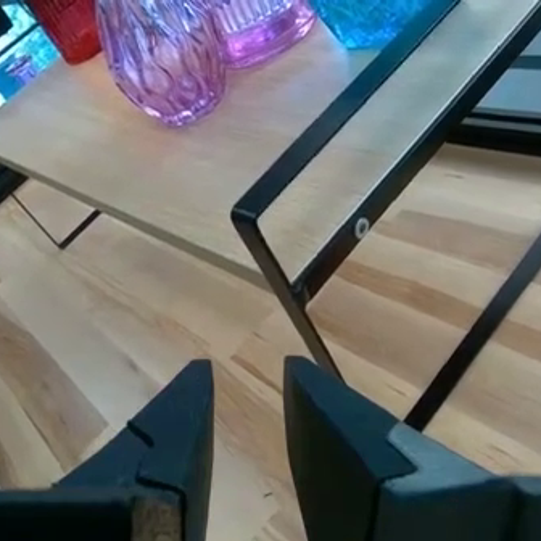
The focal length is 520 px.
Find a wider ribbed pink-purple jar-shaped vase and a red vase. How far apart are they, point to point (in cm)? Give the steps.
Wider ribbed pink-purple jar-shaped vase: at (158, 33), depth ~ 24.2 cm
Red vase: at (79, 47), depth ~ 44.0 cm
Offset in the image plane ~ 11.9 cm
Depth offset = 44.0 - 24.2 = 19.8 cm
Total distance = sqrt(offset in the image plane**2 + depth offset**2) = sqrt(11.9**2 + 19.8**2) = 23.1 cm
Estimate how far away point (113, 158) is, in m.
0.30
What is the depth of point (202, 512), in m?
0.08
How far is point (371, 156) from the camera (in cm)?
19.3
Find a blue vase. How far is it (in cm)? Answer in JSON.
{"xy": [366, 23], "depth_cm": 23.0}
